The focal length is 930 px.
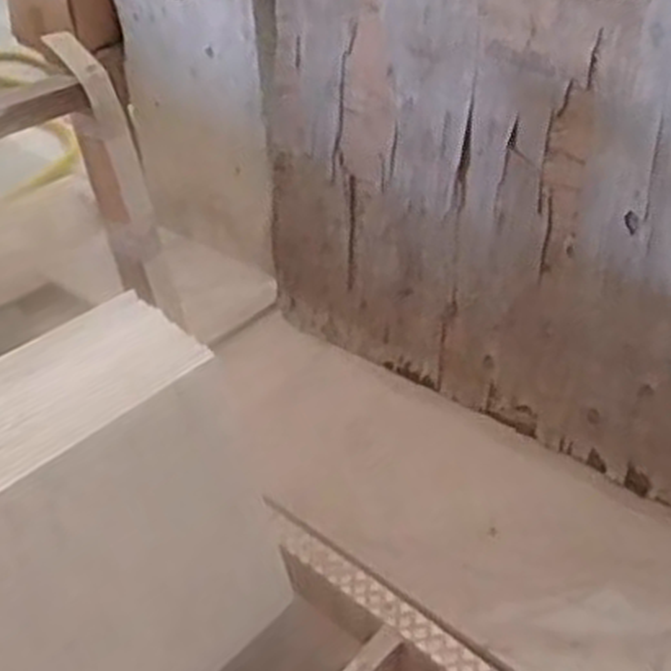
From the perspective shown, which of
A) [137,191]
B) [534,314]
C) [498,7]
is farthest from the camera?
[534,314]

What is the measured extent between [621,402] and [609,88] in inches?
22.67

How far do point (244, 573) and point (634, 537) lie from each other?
2.213 feet

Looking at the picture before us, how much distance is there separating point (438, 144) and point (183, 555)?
0.798 meters

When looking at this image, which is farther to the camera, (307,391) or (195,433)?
(307,391)

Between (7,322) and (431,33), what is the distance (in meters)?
1.193

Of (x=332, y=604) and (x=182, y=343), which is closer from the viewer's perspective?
(x=182, y=343)

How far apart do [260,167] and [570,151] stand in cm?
77.5

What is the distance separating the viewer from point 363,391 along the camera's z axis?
176.4 cm

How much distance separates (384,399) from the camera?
1777 millimetres

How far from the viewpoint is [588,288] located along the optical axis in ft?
5.243

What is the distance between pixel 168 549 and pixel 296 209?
2.788 ft

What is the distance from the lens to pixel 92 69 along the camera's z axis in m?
1.260

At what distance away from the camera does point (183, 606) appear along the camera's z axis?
1.349 meters

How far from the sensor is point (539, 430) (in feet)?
5.915

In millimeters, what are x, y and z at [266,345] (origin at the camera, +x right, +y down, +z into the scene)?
(-111, 9, 1706)

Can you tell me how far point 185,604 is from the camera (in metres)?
1.351

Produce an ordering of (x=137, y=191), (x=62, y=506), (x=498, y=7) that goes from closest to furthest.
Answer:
(x=62, y=506) < (x=137, y=191) < (x=498, y=7)

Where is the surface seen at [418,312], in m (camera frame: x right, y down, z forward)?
(0.167, -0.047, 1.879)

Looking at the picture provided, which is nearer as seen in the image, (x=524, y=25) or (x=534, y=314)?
(x=524, y=25)

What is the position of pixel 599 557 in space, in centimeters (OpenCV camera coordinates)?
(44.9, 37.0, 161.1)

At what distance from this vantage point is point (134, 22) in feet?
6.908

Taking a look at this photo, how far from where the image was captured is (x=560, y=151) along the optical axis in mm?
1519
